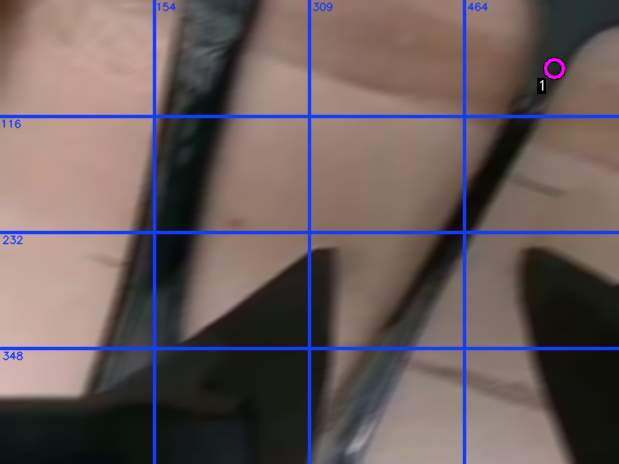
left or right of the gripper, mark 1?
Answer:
right
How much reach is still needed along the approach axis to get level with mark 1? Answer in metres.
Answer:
0.007 meters
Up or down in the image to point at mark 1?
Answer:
up
